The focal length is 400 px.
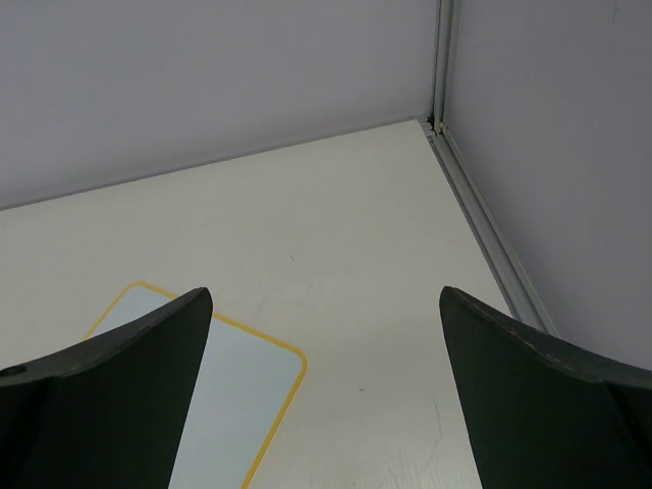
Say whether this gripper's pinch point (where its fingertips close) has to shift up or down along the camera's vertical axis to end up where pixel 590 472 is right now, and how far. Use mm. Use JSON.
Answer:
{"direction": "down", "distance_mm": 21}

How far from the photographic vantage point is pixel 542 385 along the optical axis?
0.078 metres

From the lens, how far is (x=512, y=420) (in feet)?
0.298

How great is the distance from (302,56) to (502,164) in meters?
0.397

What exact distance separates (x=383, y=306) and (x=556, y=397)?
1.661 feet

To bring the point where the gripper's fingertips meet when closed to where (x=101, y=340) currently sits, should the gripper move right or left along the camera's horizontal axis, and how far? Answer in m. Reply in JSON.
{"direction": "left", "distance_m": 0.051}

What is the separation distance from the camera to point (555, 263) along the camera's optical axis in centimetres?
52.1

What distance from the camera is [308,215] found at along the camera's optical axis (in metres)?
0.709

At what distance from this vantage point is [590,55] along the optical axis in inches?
15.48

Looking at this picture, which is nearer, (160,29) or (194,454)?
(194,454)

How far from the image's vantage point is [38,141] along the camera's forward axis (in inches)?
30.19

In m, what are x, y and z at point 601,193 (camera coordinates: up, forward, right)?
(0.060, 0.414, 0.296)

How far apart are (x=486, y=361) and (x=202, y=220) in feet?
2.281

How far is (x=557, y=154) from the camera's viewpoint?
0.474 meters

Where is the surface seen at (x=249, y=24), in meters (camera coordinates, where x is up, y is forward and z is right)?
(0.376, 0.659, -0.125)

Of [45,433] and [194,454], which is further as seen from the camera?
[194,454]

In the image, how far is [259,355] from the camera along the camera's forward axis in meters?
0.557

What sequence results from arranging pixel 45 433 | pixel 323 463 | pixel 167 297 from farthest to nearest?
1. pixel 167 297
2. pixel 323 463
3. pixel 45 433

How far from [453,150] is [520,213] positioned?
238 mm

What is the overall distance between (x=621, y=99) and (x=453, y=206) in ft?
1.072

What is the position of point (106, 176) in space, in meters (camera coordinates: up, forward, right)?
(0.156, 0.849, -0.467)

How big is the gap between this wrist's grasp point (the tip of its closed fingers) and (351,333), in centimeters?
42.0

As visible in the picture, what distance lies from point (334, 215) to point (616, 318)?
430 millimetres

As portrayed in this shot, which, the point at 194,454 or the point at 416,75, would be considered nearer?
the point at 194,454

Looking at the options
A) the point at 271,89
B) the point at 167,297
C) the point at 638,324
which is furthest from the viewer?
the point at 271,89

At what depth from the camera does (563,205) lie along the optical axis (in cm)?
48.0

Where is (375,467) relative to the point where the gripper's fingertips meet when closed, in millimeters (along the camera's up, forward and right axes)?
(-232, 301, 61)
